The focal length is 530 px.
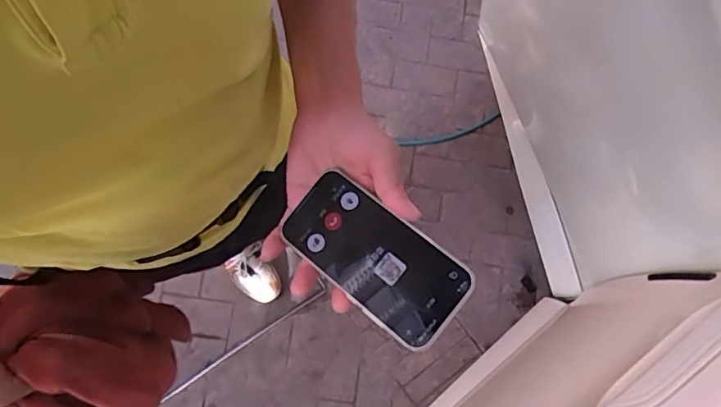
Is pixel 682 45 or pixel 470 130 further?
pixel 470 130

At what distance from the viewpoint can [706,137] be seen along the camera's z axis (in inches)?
27.74

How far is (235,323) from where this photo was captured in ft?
4.952

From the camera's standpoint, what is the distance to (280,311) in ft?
5.000

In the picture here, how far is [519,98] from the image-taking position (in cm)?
119.0

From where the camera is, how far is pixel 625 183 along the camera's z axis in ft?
3.068

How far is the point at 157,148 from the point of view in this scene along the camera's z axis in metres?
0.344

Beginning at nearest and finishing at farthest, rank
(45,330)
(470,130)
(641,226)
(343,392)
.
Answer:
1. (45,330)
2. (641,226)
3. (343,392)
4. (470,130)

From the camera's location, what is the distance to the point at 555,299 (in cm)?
125.7

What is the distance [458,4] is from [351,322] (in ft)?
3.822

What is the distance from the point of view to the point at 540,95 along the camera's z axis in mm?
1094

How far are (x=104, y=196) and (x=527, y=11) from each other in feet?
3.123

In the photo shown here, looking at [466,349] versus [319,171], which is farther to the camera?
[466,349]

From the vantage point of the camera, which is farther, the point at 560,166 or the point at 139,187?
the point at 560,166

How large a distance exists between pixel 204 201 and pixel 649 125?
720mm

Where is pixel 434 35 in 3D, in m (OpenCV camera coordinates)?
(0.259, -0.584, 1.834)

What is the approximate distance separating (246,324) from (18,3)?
4.560 ft

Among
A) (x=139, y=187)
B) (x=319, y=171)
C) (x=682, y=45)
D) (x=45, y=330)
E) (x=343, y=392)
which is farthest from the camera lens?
(x=343, y=392)

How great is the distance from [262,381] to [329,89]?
1203 millimetres

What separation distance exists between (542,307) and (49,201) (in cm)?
120.0

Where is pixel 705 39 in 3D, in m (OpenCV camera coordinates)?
(0.436, -0.207, 0.666)

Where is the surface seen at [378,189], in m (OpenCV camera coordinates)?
(0.014, -0.011, 0.413)

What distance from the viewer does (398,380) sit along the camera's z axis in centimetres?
148.6
